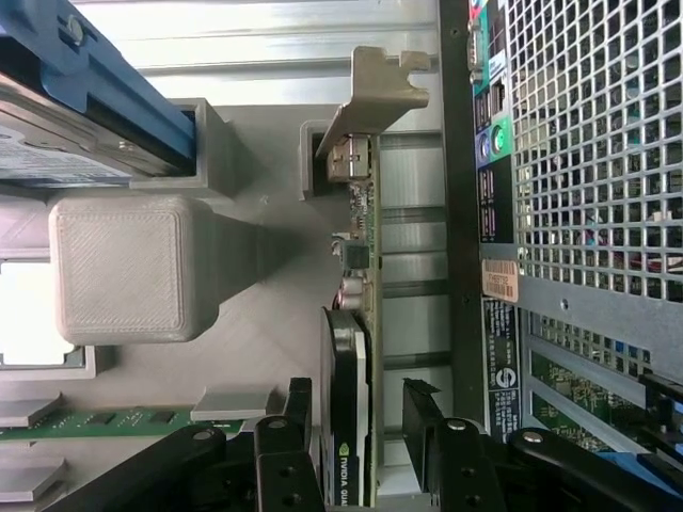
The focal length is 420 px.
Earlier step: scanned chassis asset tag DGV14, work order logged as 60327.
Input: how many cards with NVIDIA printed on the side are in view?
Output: just one
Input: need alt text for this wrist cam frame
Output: A black gripper reaches around an NVIDIA graphics card standing upright in a holder next to an open PC chassis.
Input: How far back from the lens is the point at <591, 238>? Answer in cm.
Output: 12.4
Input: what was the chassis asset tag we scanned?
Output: DGV14
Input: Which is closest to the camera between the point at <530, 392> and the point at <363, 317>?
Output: point at <363, 317>
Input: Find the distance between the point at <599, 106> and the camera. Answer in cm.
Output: 11.6
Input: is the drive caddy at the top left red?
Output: no, it's blue
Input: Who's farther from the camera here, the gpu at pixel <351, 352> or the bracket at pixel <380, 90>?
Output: gpu
